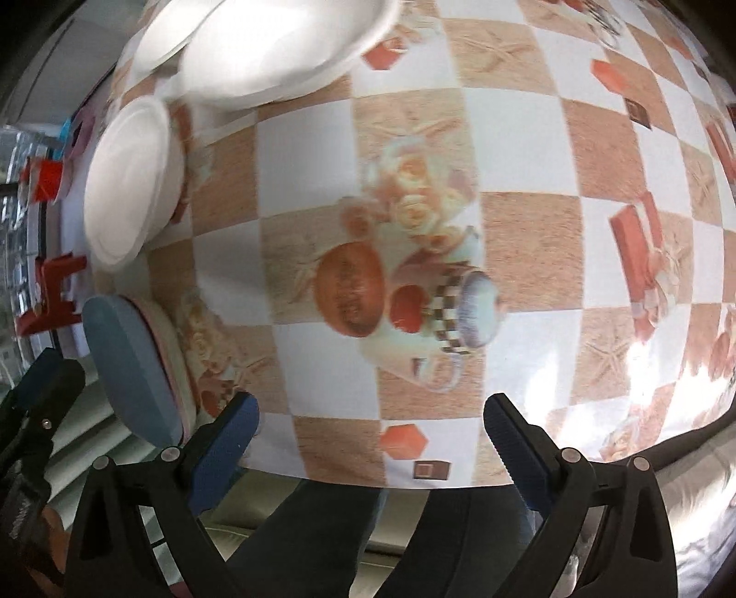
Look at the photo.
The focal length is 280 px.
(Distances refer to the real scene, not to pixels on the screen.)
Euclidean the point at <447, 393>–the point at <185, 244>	17.5 cm.
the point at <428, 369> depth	13.5 cm.
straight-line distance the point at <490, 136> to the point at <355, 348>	12.2 cm.
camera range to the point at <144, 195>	12.6 cm.
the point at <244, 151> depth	12.6 cm.
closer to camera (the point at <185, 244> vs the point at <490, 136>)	The point at <490, 136>.
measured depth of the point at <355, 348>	13.9 cm.
